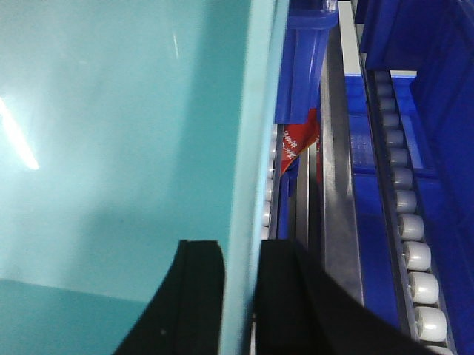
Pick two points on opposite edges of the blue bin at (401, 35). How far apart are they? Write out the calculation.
True span: about 10.6 cm
Opposite edges: (363, 35), (433, 35)
Apparent span = 433 - 363 = 70 px
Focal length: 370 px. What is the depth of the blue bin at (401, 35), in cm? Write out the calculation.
Depth = focal length * true span / apparent span = 370 * 10.6 / 70 = 56.0 cm
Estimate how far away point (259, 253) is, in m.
0.102
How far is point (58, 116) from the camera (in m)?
0.226
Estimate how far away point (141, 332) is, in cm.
7.2
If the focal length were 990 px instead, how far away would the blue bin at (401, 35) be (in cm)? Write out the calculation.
Depth = focal length * true span / apparent span = 990 * 10.6 / 70 = 149.9 cm
